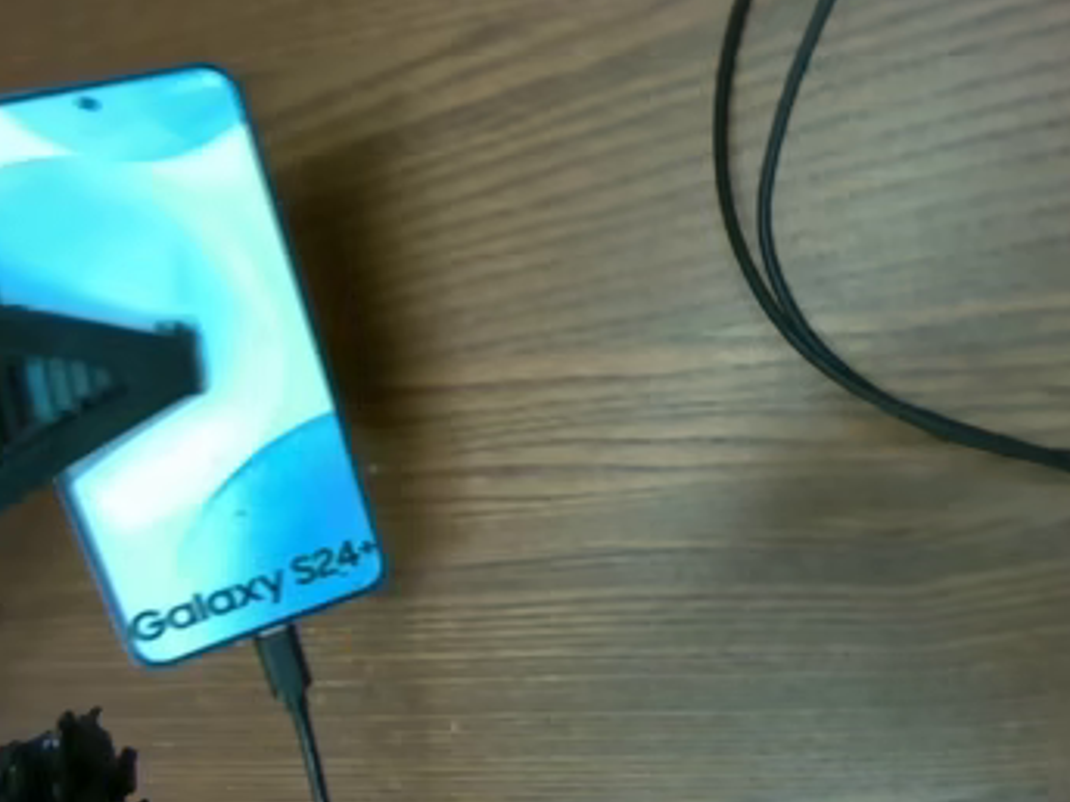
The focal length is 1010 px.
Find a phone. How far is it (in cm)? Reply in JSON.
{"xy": [101, 178], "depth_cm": 26.3}
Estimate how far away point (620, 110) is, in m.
0.35
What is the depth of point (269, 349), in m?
0.28
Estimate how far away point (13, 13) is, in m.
0.40
